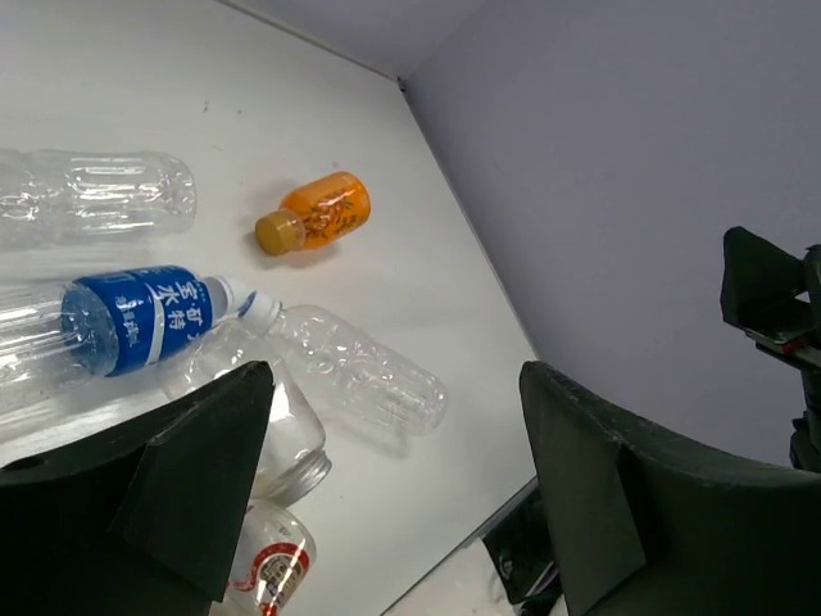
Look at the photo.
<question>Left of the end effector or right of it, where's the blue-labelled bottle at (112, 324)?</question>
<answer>left</answer>
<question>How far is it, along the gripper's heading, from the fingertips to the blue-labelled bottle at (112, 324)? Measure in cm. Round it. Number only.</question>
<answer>10</answer>
